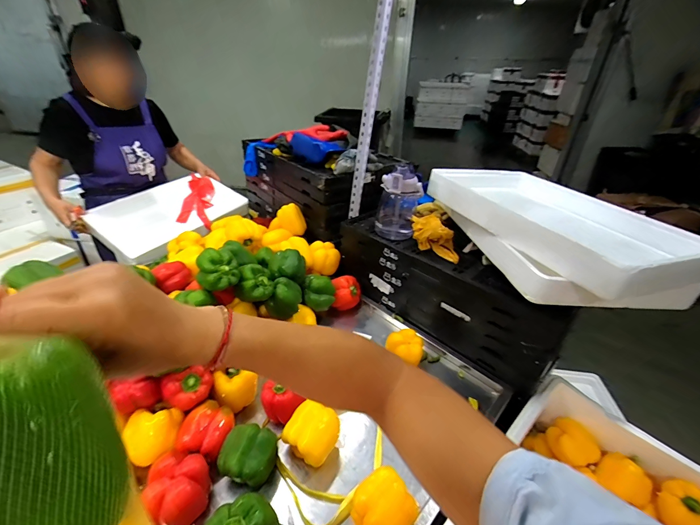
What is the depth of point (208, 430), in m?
0.548
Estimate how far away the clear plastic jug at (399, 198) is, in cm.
90.5
